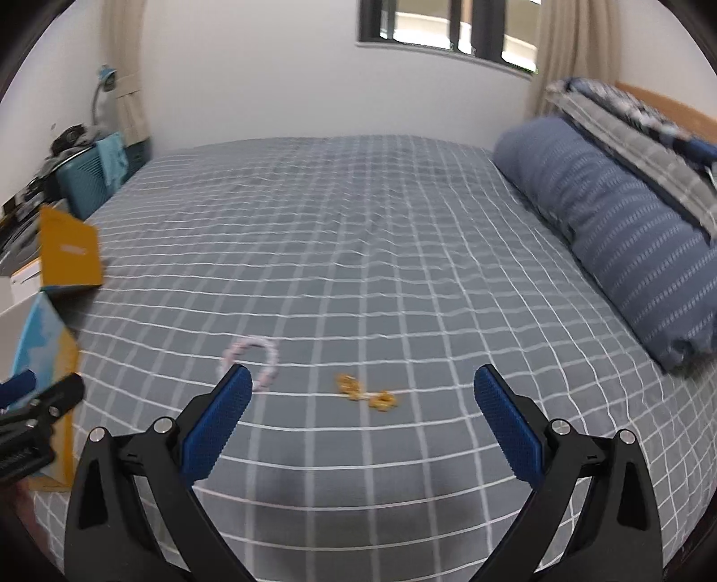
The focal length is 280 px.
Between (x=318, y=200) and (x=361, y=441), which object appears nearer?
(x=361, y=441)

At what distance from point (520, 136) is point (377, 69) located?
56.2 cm

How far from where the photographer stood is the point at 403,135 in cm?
91.6

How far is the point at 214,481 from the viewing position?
0.171 meters

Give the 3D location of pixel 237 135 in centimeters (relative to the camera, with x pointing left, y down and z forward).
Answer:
(52.7, -64.3, 91.2)

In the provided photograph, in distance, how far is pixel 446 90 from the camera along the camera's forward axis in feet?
2.649

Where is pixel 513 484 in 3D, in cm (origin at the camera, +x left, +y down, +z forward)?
(-13.4, 17.5, 18.0)

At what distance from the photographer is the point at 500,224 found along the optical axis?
0.584 m

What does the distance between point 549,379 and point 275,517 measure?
318 millimetres

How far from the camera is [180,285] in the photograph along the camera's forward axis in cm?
36.8

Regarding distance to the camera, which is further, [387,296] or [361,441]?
[387,296]

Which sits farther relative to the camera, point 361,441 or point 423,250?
point 423,250

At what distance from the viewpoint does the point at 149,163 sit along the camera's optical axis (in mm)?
839

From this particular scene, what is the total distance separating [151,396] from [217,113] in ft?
3.650

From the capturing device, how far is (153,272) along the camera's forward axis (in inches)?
15.35

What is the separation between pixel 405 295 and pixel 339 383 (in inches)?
6.58

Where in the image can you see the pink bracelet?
[265,354]

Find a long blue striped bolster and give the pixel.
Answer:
(628, 233)

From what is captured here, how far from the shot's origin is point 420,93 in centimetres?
82.5
